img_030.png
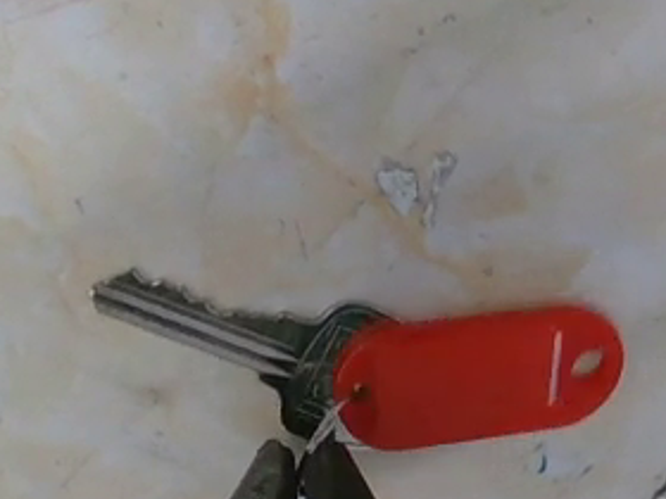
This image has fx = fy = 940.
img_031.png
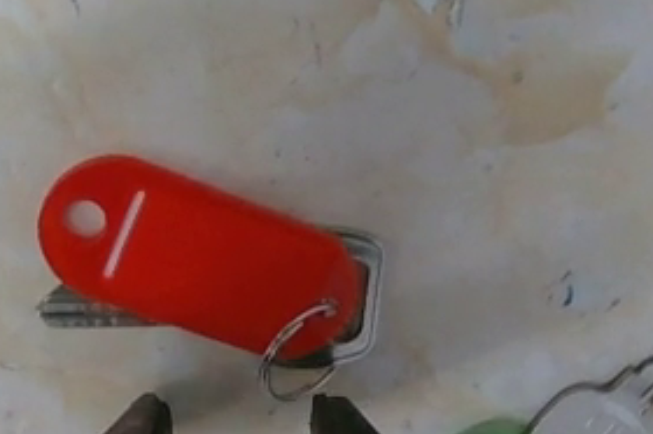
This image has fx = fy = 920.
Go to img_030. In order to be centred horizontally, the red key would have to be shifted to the left.
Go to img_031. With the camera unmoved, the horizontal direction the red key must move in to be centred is right.
